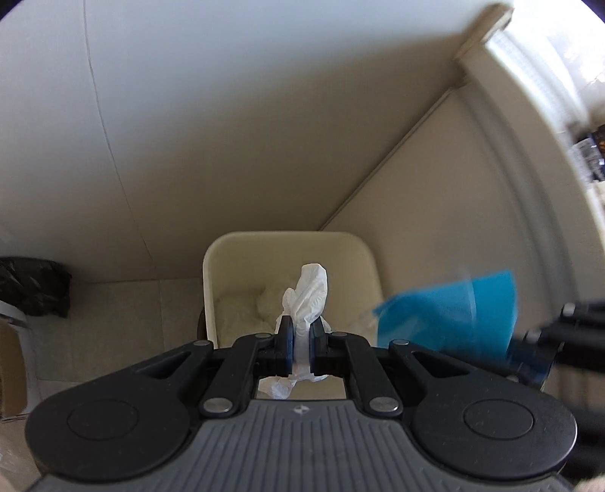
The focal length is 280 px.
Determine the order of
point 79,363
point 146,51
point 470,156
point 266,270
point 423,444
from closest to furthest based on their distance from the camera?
1. point 423,444
2. point 146,51
3. point 470,156
4. point 266,270
5. point 79,363

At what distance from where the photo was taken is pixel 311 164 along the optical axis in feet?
1.15

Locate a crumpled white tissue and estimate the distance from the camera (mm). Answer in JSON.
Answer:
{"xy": [308, 293], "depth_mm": 143}

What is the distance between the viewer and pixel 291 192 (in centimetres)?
40.7

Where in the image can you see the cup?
(449, 314)

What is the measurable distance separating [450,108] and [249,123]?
0.720 feet

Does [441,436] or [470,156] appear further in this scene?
[470,156]

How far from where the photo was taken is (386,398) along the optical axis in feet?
0.20

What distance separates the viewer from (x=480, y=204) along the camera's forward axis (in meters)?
0.23

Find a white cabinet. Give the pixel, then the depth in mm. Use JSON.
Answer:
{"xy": [472, 226], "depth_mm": 239}

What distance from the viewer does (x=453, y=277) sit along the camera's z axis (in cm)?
26.6

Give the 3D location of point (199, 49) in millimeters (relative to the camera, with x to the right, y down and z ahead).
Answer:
(-83, -169, 168)

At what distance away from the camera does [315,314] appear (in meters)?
0.13

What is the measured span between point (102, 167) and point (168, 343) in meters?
0.53

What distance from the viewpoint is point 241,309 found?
0.42 m

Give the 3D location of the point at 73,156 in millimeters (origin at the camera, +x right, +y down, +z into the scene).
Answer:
(-260, -115, 222)

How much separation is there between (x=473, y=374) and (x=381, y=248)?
12.91 inches

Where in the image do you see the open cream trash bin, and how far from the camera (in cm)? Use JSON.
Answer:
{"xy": [287, 242], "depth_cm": 37.5}

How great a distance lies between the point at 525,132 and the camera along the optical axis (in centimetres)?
15.6

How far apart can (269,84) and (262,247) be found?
0.21 meters

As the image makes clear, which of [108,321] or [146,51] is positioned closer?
[146,51]

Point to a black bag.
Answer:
(34,284)
